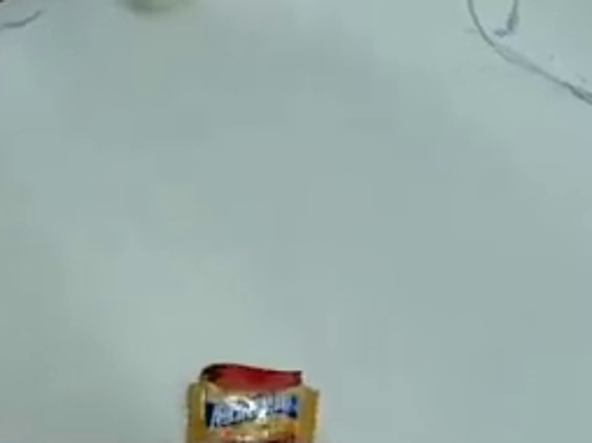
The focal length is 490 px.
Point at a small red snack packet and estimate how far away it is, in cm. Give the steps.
Location: (243, 404)
Edges: (187, 405), (315, 405)
Span in pixels = 315 - 187 = 128 px
True span ≈ 4.2 cm
Distance = focal length × true span / span in pixels = 490 × 4.2 / 128 = 16.1 cm
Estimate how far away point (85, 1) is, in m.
0.46
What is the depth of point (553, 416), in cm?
15.9
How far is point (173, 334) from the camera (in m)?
0.20
